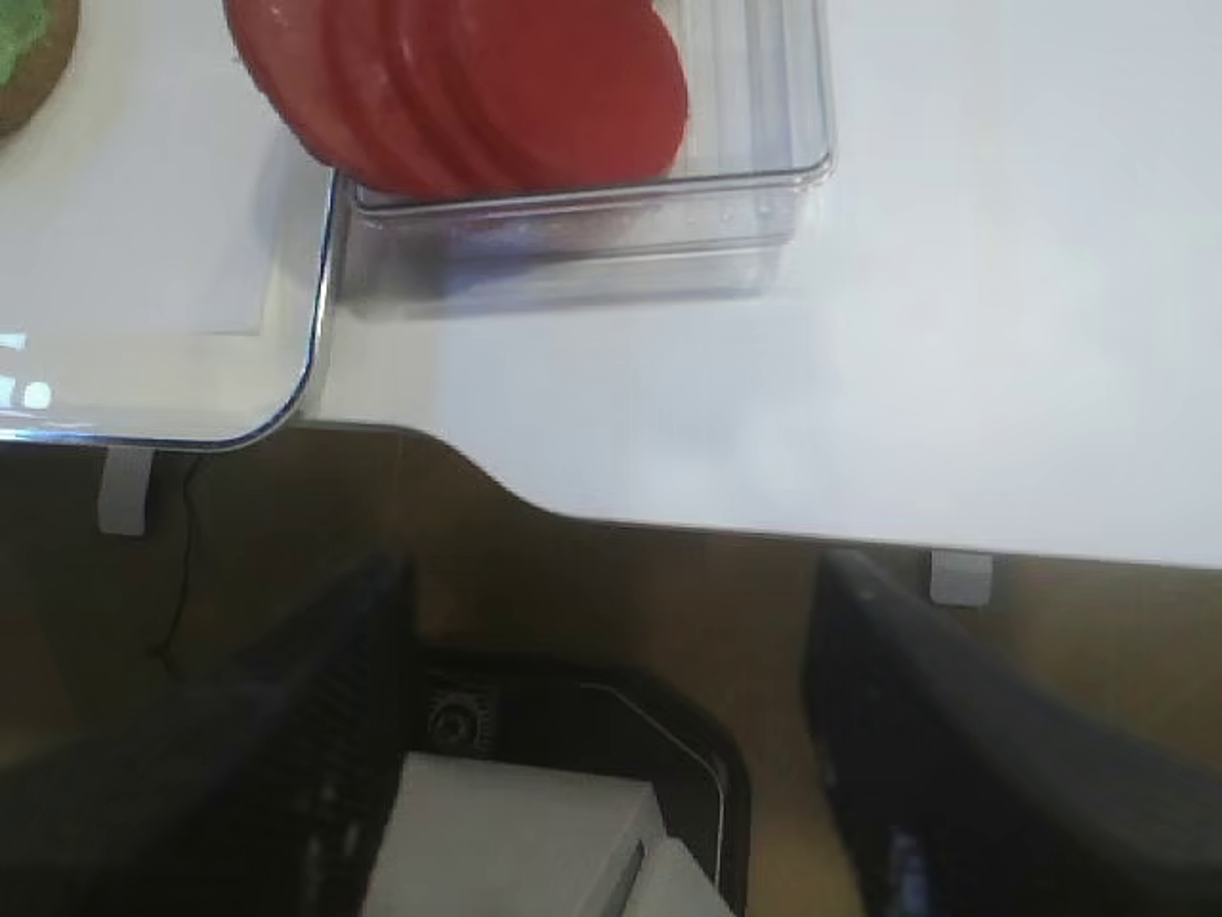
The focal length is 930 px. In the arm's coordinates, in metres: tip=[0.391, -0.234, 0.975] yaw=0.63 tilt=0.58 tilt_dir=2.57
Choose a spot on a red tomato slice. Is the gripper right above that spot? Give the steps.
Red tomato slice: pixel (575, 85)
Where the gripper would land: (728, 597)
Gap right in the image ~ -0.038 m
Gap up in the image ~ 0.144 m
Image right, in the arm's axes = (cos(yaw), sin(yaw)) = (cos(0.63), sin(0.63)) = (0.808, 0.589)
Image up, in the arm's axes = (-sin(yaw), cos(yaw)) = (-0.589, 0.808)
Move = gap right * image right + gap up * image up = -0.038 * (0.808, 0.589) + 0.144 * (-0.589, 0.808) = (-0.116, 0.094) m
New position = tip + move = (0.391, -0.234) + (-0.116, 0.094) = (0.275, -0.140) m
Length of the move = sqrt((-0.116)**2 + 0.094**2) = 0.149 m
Lined up (within 0.02 m)? 0.149 >= 0.02, so no
